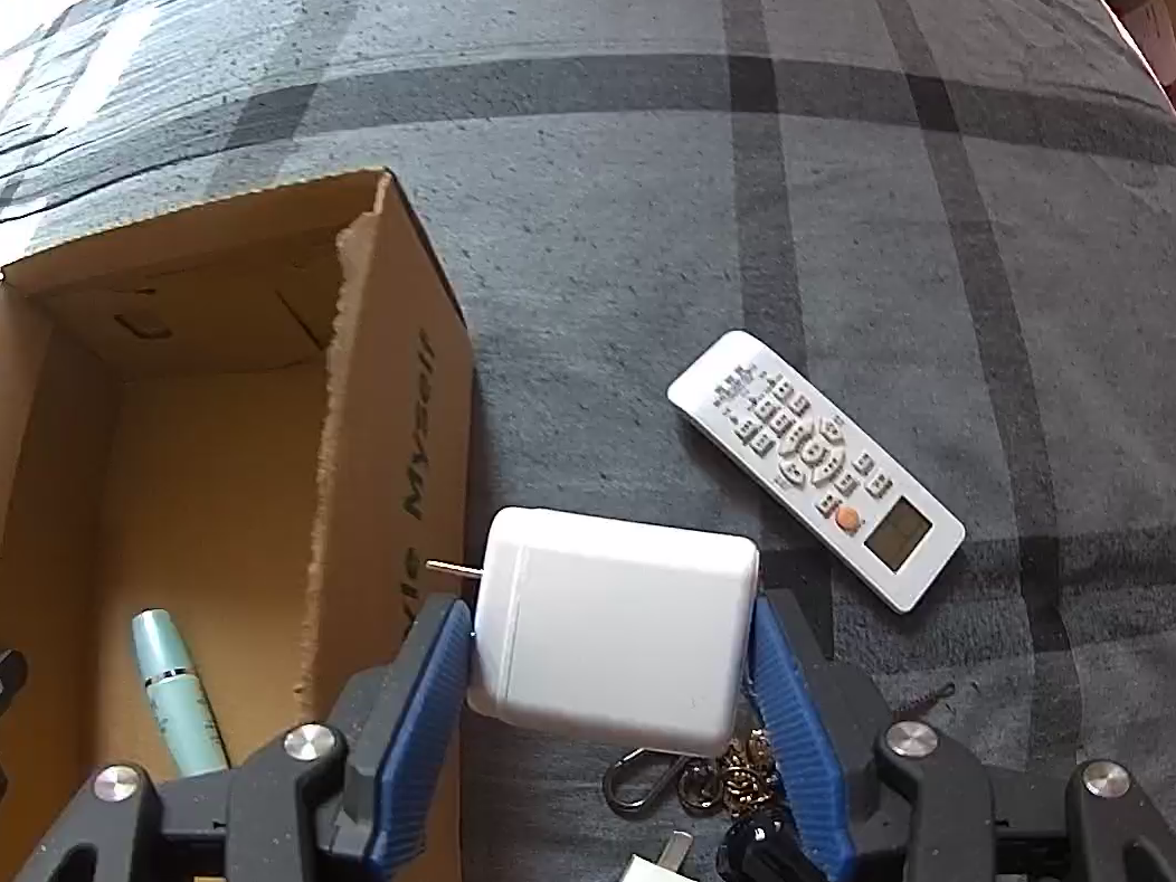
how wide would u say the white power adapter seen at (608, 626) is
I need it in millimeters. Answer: 46mm.
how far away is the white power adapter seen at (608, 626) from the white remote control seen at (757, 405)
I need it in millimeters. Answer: 183mm.
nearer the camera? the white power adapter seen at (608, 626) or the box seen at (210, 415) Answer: The white power adapter.
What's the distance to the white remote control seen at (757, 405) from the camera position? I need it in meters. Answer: 0.28m.
